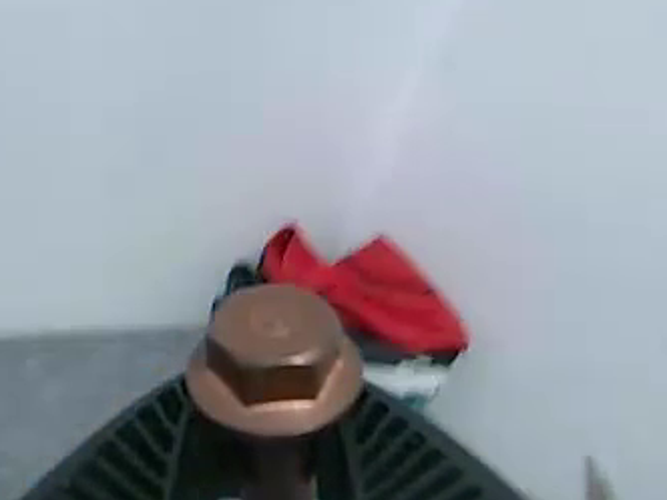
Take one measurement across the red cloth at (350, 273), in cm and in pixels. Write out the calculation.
True span ≈ 19.3 cm
Endpoints: (279, 231), (466, 341)
Span in the image = √((466 − 279)² + (341 − 231)²) = 217 px
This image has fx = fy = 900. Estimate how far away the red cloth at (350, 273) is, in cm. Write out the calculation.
Depth = focal length × true span ÷ span in the image = 900 × 19.3 ÷ 217 = 80.0 cm
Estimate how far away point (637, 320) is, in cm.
71.5
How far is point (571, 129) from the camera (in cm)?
75.0
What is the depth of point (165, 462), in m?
0.106
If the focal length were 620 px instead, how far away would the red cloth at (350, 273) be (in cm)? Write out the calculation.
Depth = focal length × true span ÷ span in the image = 620 × 19.3 ÷ 217 = 55.1 cm
